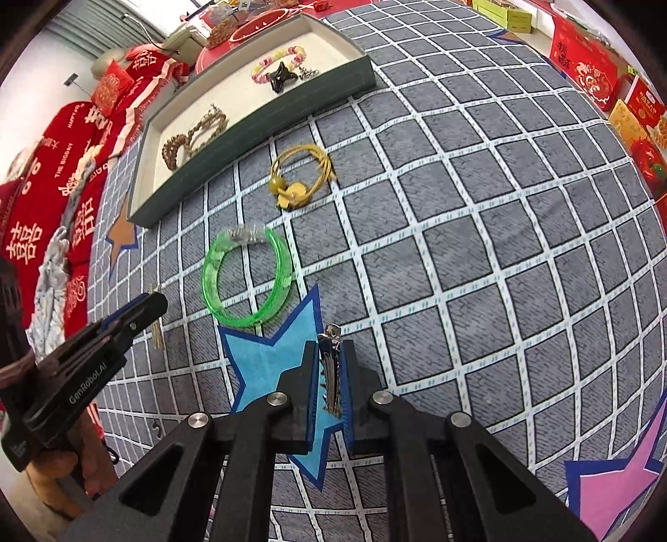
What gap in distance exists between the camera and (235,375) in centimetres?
17.2

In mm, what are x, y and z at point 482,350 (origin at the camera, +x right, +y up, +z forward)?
(86, -36, 120)

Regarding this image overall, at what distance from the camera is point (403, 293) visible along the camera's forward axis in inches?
5.51

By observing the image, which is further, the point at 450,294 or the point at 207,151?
the point at 207,151

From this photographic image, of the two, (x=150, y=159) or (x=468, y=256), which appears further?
(x=150, y=159)

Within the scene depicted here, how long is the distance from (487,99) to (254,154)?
208 mm

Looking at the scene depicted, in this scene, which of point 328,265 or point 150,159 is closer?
point 328,265

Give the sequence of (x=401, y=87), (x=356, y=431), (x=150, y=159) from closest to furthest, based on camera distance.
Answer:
(x=356, y=431)
(x=401, y=87)
(x=150, y=159)

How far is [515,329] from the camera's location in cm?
11.4

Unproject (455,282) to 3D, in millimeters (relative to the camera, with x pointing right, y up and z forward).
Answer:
(72, 2, 131)

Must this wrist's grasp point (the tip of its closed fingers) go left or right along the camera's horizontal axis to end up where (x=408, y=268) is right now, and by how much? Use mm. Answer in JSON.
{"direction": "right", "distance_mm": 46}

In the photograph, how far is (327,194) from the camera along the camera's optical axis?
0.553ft

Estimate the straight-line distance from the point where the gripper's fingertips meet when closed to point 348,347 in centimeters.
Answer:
2.1

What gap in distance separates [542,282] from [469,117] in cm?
12.8

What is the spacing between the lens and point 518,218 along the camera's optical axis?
121 mm

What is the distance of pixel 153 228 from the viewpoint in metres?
0.244

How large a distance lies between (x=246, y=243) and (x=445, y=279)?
13.8 centimetres

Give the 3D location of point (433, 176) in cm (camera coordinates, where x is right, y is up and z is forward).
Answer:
(6.8, 6.9, 14.3)

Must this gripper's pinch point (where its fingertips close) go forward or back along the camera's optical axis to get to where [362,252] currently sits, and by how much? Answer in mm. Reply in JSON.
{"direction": "forward", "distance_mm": 24}

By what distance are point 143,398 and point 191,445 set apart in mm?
253

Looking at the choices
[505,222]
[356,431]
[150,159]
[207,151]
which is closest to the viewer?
[356,431]

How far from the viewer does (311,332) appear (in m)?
0.156

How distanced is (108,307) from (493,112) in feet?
1.626

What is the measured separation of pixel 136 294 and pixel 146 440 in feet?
0.587

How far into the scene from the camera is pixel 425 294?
0.445 feet

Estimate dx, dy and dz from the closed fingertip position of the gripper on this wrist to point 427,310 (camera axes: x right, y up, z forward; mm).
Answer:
(55, 22, 5)

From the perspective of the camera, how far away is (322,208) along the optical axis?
0.167 metres
